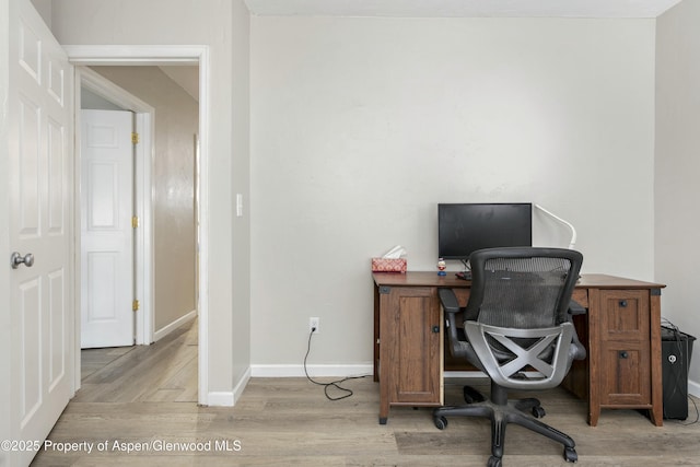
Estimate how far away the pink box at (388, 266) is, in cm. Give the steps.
Edges: (371, 265), (406, 265)
True span ≈ 23.9 cm
Span in pixels = 406 − 371 = 35 px
Focal length ≈ 380 px
Depth = focal length × true span / span in pixels = 380 × 23.9 / 35 = 259.5 cm
